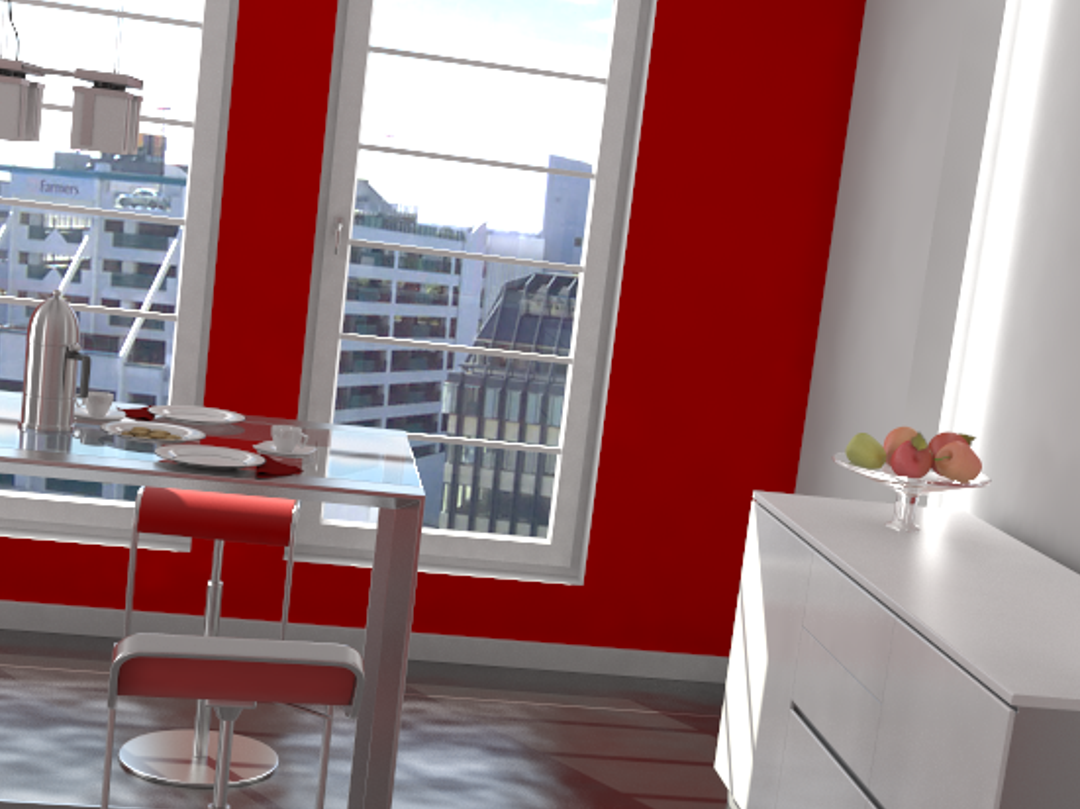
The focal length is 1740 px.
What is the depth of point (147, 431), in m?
3.625
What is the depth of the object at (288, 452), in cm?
364.1
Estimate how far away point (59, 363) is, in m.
3.529
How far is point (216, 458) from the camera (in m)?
3.427
